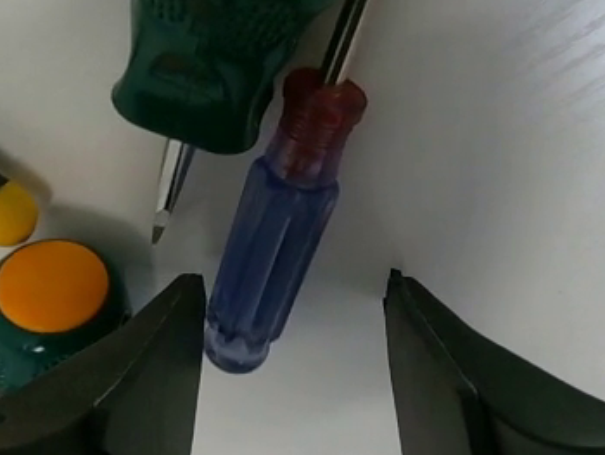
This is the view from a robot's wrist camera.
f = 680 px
Comparing the orange cap near (49,294) and point (457,440), the smaller distance from the camera belongs to point (457,440).
The camera sees point (14,51) at a depth of 12.8 centimetres.
A straight line from point (14,51) to the blue-handled screwdriver near (268,248) would be 6.1 centimetres long.
Comparing point (73,166) with point (222,73), the object at greater depth is point (73,166).
The blue-handled screwdriver near (268,248) has a depth from the camera of 13.1 centimetres.
Comparing point (377,350) with point (241,234), the object at greater depth is point (377,350).
